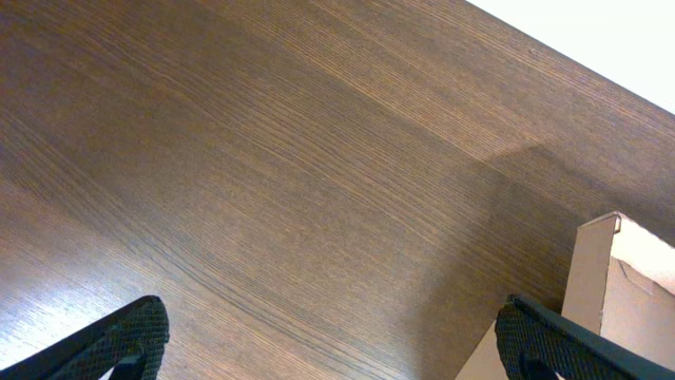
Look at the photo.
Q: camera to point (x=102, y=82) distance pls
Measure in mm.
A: Close to 374 millimeters.
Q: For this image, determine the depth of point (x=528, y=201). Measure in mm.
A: About 370 millimeters.
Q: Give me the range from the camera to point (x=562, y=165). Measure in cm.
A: Its depth is about 37 centimeters.
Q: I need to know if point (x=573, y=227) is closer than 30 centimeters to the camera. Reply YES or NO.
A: NO.
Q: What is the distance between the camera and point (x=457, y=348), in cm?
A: Estimated at 36 centimeters.
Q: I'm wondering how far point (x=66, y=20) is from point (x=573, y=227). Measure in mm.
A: Around 603 millimeters, point to point.
